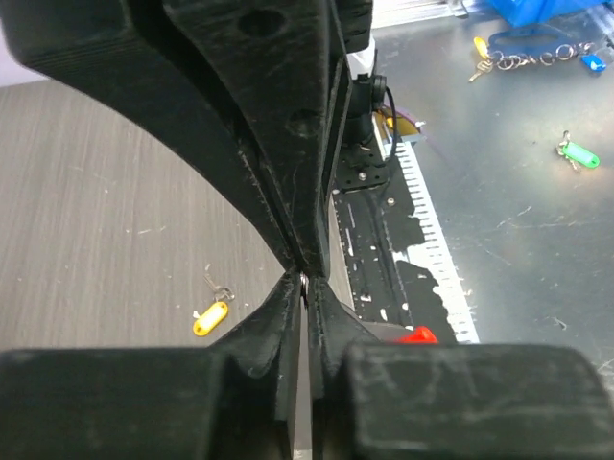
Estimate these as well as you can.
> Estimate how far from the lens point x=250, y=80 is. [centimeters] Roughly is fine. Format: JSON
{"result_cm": 8}
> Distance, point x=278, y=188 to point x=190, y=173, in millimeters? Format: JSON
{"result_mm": 545}
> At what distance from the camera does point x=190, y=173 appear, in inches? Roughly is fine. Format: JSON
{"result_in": 25}
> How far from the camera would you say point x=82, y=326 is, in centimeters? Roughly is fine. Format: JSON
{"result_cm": 51}
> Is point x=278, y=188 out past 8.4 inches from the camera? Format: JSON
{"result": false}
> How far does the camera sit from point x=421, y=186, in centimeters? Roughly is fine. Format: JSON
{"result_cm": 57}
